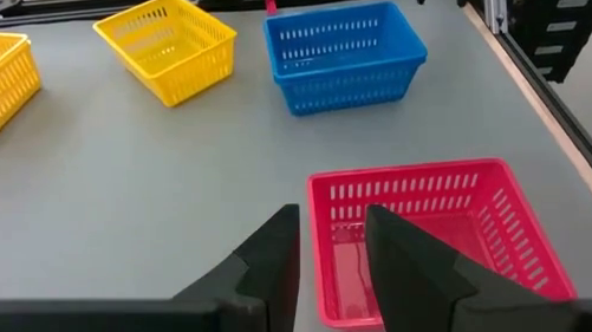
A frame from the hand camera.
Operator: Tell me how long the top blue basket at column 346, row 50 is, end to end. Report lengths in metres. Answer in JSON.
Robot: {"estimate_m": 0.171}
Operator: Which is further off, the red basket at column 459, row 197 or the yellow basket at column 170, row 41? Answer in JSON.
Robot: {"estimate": "yellow basket"}
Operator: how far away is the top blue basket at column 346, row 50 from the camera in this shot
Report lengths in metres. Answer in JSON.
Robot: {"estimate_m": 0.465}
